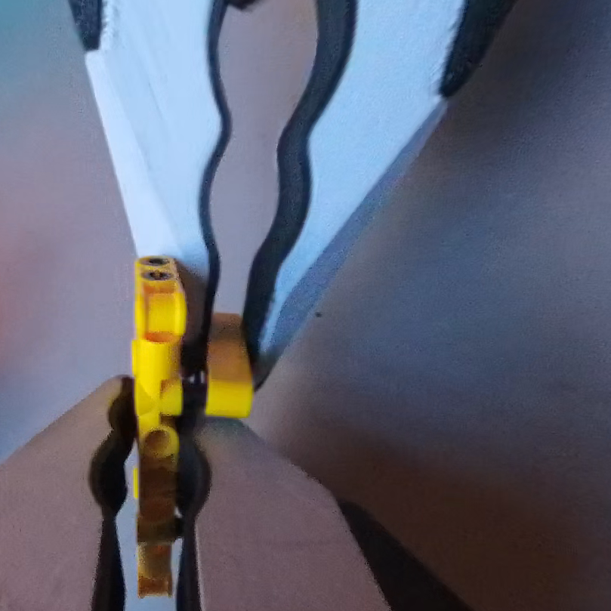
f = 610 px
Give me the range from the camera to point (595, 239). No need to be exact. The depth is 17 cm.
Give me the range from the camera to point (236, 358). No need to be exact. The depth is 12 cm.
Give me the range from the camera to point (499, 582). No need to be exact. The depth is 13 cm.
Give me the range from the camera to point (146, 404). No need to be exact. The depth is 10 cm.
Give me the range from the camera to point (374, 323). No need to be exact. The depth is 18 cm.
Give me the range from the camera to point (571, 143). No need to be exact. The depth is 19 cm.
What distance separates point (382, 294) from the camera? No need to be exact. Point (382, 294) sits about 18 cm away.
